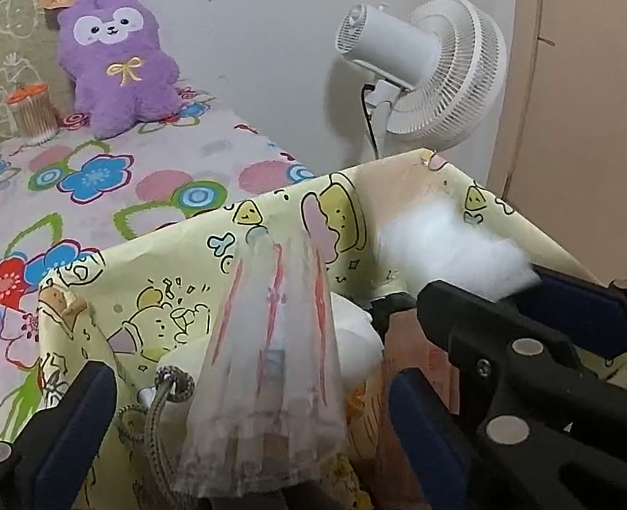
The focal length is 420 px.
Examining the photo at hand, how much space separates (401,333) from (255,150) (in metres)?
0.276

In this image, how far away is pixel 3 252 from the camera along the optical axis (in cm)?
29.7

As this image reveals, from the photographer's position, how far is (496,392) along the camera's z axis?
0.233 feet

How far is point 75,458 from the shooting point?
73mm

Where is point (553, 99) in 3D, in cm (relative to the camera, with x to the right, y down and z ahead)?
(63.7, -39.3, 92.0)

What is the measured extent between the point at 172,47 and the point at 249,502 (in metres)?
0.643

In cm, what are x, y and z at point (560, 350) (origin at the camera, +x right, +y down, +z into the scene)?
(5.4, 2.0, 7.8)

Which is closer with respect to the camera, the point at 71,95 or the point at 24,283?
the point at 24,283

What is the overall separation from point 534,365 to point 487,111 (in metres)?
0.606

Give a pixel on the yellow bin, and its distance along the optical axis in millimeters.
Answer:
(136, 284), 159 millimeters

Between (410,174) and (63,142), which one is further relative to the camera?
(63,142)

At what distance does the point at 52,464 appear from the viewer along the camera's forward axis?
0.063m

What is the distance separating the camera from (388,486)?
0.162m

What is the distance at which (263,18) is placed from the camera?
0.626 metres

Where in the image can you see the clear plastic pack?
(270,380)

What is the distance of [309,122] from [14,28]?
0.561m

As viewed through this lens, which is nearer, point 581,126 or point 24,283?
point 24,283

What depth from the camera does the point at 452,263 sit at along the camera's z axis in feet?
0.411

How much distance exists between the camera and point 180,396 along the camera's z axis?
12.1 centimetres
